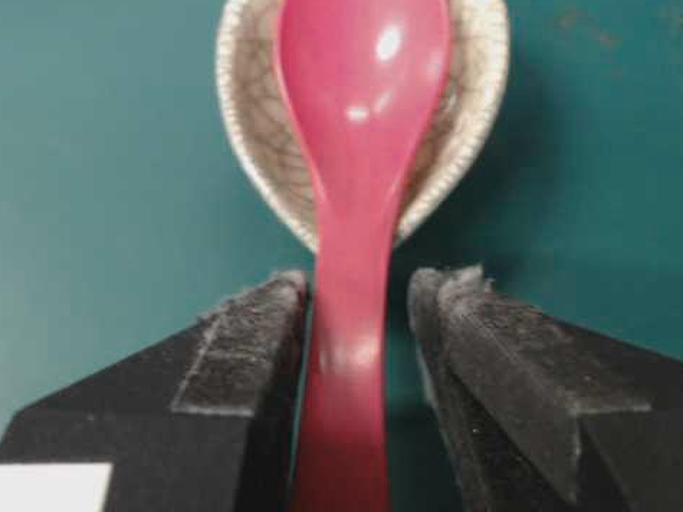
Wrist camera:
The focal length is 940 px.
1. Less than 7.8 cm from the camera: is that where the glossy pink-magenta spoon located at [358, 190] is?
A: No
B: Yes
A
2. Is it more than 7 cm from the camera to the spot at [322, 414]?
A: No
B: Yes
B
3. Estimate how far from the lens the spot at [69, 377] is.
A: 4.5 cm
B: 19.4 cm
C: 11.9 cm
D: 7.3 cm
B
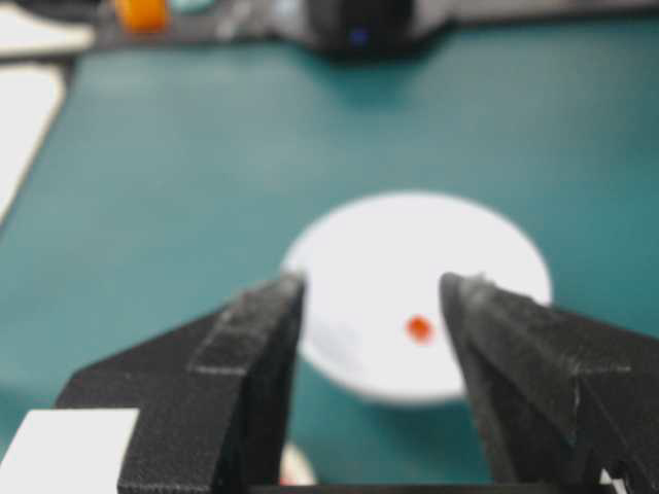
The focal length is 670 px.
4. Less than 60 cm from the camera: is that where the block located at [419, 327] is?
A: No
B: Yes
B
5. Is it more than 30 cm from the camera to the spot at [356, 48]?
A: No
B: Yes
B
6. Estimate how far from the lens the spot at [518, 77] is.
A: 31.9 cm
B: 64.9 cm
B
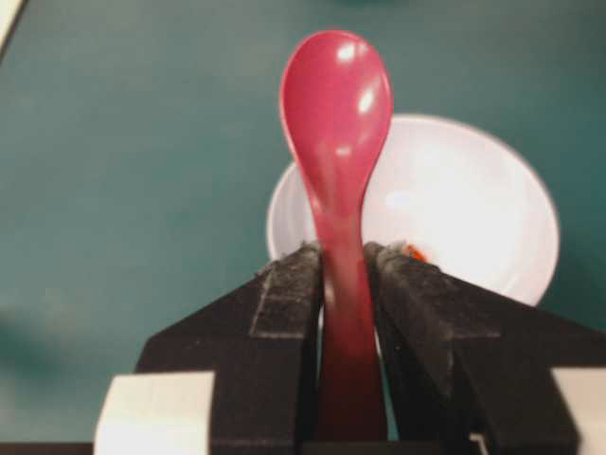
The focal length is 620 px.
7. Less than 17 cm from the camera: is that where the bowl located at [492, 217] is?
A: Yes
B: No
B
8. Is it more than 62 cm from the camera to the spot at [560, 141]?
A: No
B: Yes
A
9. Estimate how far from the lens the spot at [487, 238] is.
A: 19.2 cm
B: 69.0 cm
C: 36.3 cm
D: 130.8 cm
C
